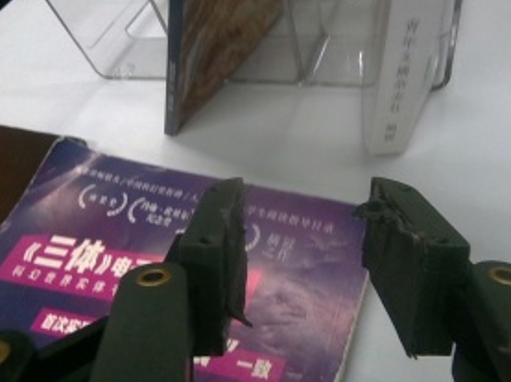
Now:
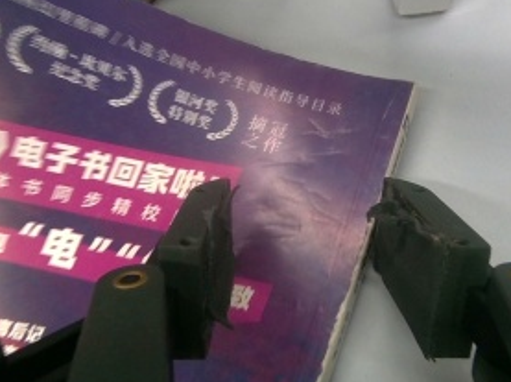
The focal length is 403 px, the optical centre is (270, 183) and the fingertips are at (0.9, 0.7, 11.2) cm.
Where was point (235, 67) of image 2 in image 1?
[259, 202]
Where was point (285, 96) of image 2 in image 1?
[293, 220]
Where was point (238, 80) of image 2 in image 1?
[261, 210]
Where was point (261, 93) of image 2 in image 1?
[276, 218]
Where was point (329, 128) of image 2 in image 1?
[324, 242]
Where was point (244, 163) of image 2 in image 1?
[263, 269]
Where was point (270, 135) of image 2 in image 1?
[282, 247]
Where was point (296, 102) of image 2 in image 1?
[300, 224]
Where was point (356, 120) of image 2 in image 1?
[344, 237]
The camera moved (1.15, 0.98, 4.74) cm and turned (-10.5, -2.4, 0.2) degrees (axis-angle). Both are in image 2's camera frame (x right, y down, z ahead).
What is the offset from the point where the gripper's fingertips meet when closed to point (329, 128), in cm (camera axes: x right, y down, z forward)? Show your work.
Match in image 1: (324, 242)
Lens distortion: small
Corrected for the turn = (324, 242) rotated by (10.5, 2.4, -0.2) degrees = (341, 168)
Disparity in y = 168 - 128 = 40 px
Pixels from centre = 168 - 183 = -15 px
Depth = (focal length × move down - pixels from centre × move ahead) / disparity = (403 × 0.98 - (-15) × 4.74) / 40 = (394.94 - (-71.1)) / 40 = 466.04 / 40 = 11.7 cm
Right of the camera = (x - centre x) × depth / focal length = (329 - 270) × 11.7 / 403 = 1.7 cm
Down from the camera = (y - centre y) × depth / focal length = (128 - 183) × 11.7 / 403 = -1.6 cm
Offset = (right, down, depth) - fingertips = (1.7, -1.6, 11.7) - (0.9, 0.7, 11.2) = (0.8, -2.3, 0.5) cm
Would the fingertips close on that exact spot? no
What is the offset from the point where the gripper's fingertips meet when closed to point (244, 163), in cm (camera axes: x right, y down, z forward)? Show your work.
Match in image 1: (263, 269)
Lens distortion: small
Corrected for the turn = (263, 269) rotated by (10.5, 2.4, -0.2) degrees = (280, 194)
Disparity in x = 280 - 244 = 36 px
Pixels from centre = 280 - 270 = 10 px
Depth = (focal length × move right - pixels from centre × move ahead) / disparity = (403 × 1.15 - 10 × 4.74) / 36 = (463.45 - 47.4) / 36 = 416.05 / 36 = 11.6 cm
Right of the camera = (x - centre x) × depth / focal length = (244 - 270) × 11.6 / 403 = -0.7 cm
Down from the camera = (y - centre y) × depth / focal length = (163 - 183) × 11.6 / 403 = -0.6 cm
Offset = (right, down, depth) - fingertips = (-0.7, -0.6, 11.6) - (0.9, 0.7, 11.2) = (-1.6, -1.3, 0.4) cm
Would the fingertips close on that exact spot? maybe
